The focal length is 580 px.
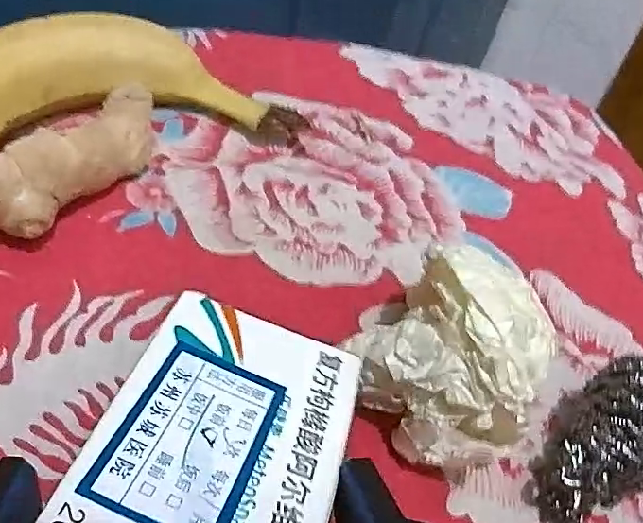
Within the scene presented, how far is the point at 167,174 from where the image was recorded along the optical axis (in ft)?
0.650

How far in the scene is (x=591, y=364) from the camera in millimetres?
205

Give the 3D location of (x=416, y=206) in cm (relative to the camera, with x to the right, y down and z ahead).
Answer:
(3.8, -2.2, 23.0)

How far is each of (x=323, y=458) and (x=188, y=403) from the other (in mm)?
31

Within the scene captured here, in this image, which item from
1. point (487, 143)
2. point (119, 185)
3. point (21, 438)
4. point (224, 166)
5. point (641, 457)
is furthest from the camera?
point (487, 143)

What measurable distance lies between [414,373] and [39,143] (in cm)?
12.7

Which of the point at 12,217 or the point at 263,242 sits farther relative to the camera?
the point at 263,242

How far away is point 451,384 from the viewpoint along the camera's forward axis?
135 mm

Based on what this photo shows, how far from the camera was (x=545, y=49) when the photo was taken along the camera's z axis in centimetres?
122.9

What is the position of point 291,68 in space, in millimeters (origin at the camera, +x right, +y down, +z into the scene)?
(-12, -94, 276)

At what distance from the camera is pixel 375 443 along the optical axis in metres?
0.154

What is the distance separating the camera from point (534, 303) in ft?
0.511

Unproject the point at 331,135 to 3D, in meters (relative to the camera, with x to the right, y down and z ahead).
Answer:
(0.005, -0.053, 0.245)

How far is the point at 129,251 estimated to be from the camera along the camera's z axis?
172 mm

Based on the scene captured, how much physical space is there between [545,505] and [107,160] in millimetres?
175

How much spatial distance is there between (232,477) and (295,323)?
2.81 inches

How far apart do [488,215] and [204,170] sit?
120 millimetres

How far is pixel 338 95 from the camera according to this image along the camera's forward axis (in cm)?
27.0

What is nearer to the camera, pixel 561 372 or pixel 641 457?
pixel 641 457

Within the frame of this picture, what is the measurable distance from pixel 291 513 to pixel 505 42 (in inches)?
54.53

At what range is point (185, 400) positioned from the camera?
0.388ft

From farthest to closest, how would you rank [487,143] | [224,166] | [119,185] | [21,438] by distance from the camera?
1. [487,143]
2. [224,166]
3. [119,185]
4. [21,438]

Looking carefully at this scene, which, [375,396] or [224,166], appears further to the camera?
[224,166]
